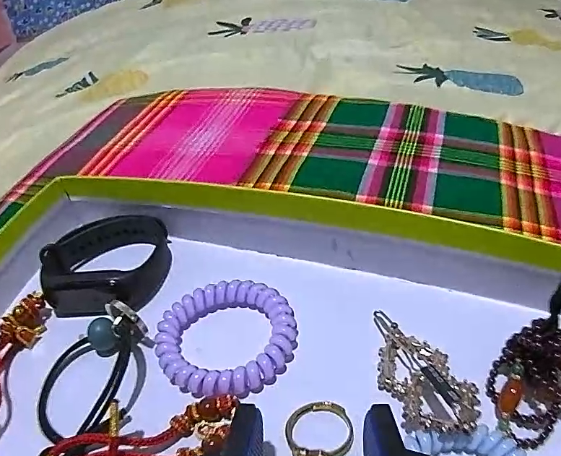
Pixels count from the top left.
**Say how much deeper pixel column 19, row 324 sits than the gold hair clip at column 425, row 383.
(A) 0.074 m (B) 0.018 m (C) 0.036 m**
C

**what depth is the pineapple sheet at column 385, row 40 at
(A) 1.184 m (B) 0.679 m (C) 3.595 m (D) 2.063 m**
B

**Depth estimate for pixel column 372, row 108, please.
(A) 0.460 m (B) 0.198 m (C) 0.702 m (D) 0.302 m**
D

**Would you say pixel column 22, row 381 lies more than 0.26 m from where the camera is?
(A) No (B) Yes**
A

**At what distance from the camera does pixel column 435, row 341 appear?
(A) 0.078 m (B) 0.154 m (C) 0.020 m (D) 0.040 m**
B

**I'm wondering how far the pineapple sheet at column 385, row 40 is from the gold hair clip at column 425, row 383.
(A) 0.383 m (B) 0.220 m (C) 0.127 m (D) 0.666 m**
D

